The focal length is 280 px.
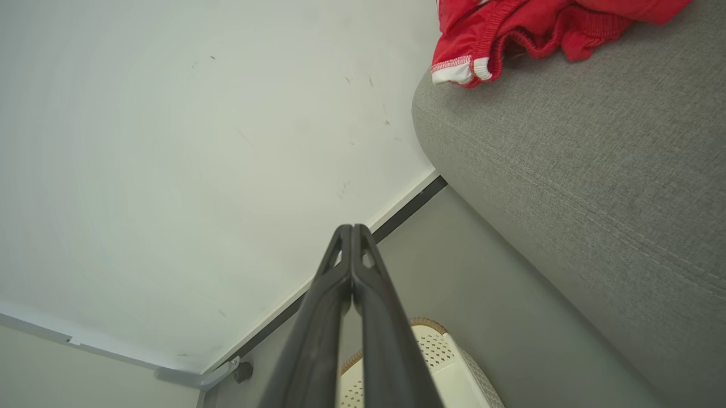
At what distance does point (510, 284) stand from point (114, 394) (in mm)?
1086

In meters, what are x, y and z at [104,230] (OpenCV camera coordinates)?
(-0.626, 0.012, 0.637)

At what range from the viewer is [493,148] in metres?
0.276

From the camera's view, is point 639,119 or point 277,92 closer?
point 639,119

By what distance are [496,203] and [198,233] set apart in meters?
0.687

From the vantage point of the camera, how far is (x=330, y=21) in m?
0.490

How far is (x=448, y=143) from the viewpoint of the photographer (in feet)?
1.183

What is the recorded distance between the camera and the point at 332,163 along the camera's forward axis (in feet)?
2.123

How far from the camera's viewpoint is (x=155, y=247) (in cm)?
68.9

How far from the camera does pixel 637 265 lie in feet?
0.545

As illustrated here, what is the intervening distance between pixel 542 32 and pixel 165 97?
0.607 meters

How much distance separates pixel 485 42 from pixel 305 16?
0.385 meters

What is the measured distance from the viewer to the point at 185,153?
1.889 feet

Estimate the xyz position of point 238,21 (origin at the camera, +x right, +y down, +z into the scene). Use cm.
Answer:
(-21.8, -35.6, 46.4)

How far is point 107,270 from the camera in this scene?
69.9 cm

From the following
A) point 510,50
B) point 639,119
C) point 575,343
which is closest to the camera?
point 639,119

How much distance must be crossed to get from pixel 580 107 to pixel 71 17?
724mm

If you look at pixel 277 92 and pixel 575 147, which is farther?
pixel 277 92

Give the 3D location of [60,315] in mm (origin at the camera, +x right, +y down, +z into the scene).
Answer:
(-891, 266, 753)

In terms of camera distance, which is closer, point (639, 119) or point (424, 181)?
point (639, 119)

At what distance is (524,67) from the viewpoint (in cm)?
26.0

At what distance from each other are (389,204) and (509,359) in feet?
1.447

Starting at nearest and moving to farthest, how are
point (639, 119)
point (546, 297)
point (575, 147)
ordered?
point (639, 119), point (575, 147), point (546, 297)
